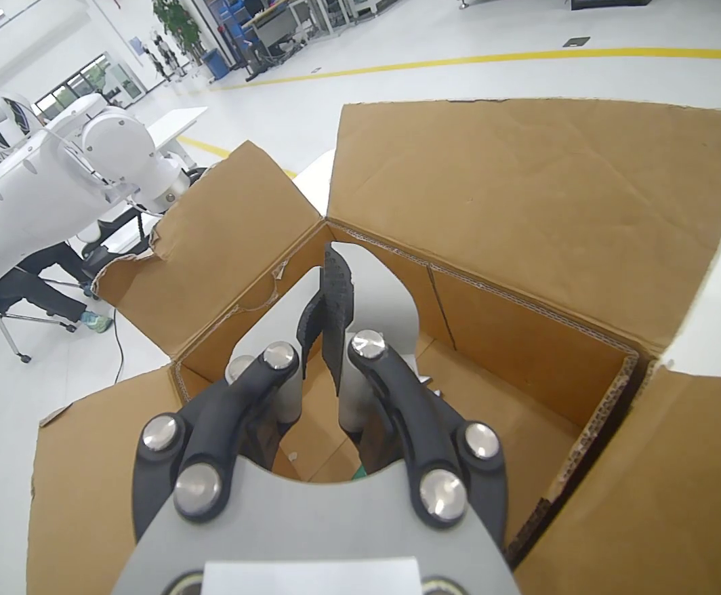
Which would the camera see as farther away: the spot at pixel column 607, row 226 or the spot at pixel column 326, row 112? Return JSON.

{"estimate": "spot at pixel column 326, row 112"}

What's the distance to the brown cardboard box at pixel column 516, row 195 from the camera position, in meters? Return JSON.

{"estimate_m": 0.21}

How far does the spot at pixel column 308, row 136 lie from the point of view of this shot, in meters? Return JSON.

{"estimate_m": 2.44}

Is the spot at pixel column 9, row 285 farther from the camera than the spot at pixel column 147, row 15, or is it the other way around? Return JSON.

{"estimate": "spot at pixel column 147, row 15"}

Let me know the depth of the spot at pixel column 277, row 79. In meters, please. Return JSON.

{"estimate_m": 3.83}

